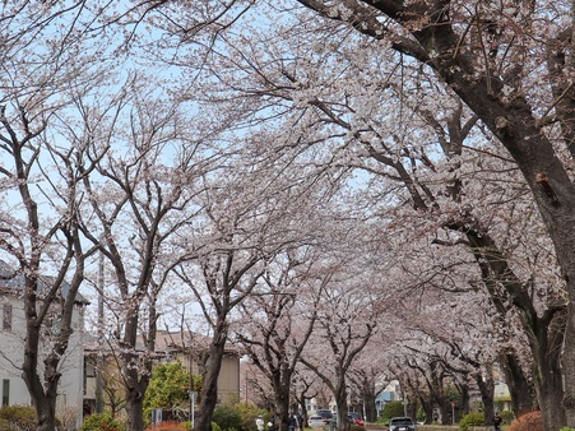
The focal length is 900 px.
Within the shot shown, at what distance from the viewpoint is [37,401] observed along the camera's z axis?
64.5 feet

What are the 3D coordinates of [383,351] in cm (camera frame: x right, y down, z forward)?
(554, 783, 5305)

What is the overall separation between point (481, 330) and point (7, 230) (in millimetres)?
19207

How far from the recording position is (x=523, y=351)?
2960cm

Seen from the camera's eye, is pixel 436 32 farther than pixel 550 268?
No

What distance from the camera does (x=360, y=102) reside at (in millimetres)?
12539

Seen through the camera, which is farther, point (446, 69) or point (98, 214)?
point (98, 214)

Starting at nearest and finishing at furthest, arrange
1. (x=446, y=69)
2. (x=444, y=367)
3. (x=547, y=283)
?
(x=446, y=69) → (x=547, y=283) → (x=444, y=367)

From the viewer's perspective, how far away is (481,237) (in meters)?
15.2

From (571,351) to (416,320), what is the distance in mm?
18546

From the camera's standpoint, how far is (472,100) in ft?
28.9

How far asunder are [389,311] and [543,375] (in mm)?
4710

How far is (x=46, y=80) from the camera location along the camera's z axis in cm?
1073

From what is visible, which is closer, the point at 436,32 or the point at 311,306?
the point at 436,32

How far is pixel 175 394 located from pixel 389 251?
34.3 m

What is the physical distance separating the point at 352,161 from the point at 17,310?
2983cm

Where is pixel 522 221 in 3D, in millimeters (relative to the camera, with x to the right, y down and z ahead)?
(4093, 93, 15840)

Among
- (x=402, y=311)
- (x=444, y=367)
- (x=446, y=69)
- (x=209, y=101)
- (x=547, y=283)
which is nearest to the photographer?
(x=446, y=69)

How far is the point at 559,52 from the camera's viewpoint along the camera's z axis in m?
10.0

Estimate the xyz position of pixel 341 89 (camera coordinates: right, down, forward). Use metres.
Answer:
(0.74, -1.73, 12.36)

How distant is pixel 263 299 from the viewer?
3663cm

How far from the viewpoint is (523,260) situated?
16.5 meters

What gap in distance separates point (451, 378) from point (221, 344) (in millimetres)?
41483
